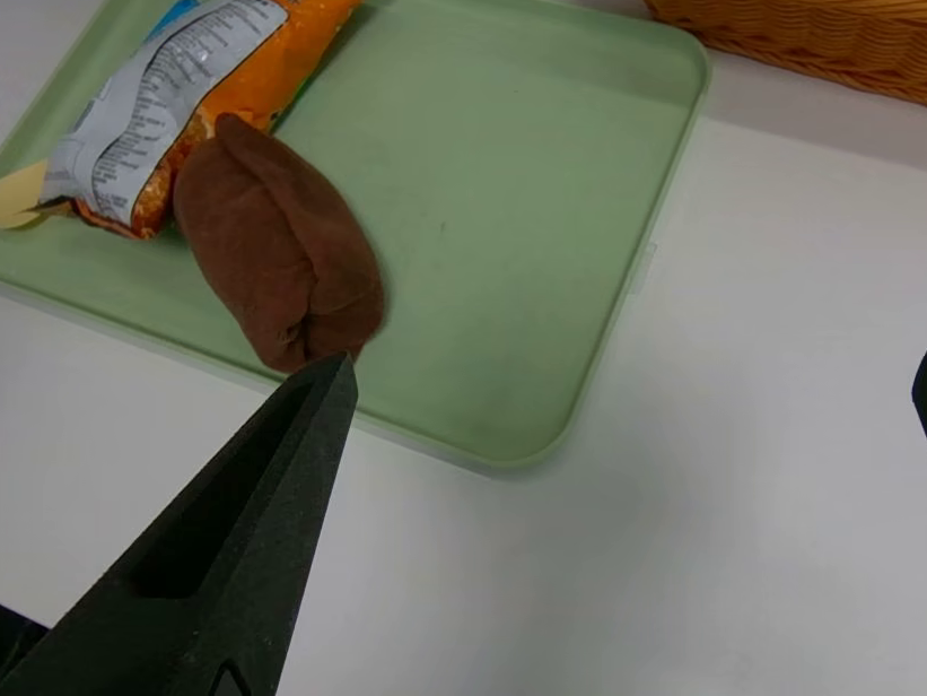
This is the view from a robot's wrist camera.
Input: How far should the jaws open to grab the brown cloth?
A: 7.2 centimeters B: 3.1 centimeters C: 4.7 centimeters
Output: A: 7.2 centimeters
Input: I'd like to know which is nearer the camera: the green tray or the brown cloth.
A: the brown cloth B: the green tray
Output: A: the brown cloth
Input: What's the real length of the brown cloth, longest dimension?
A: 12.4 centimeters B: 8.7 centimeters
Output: A: 12.4 centimeters
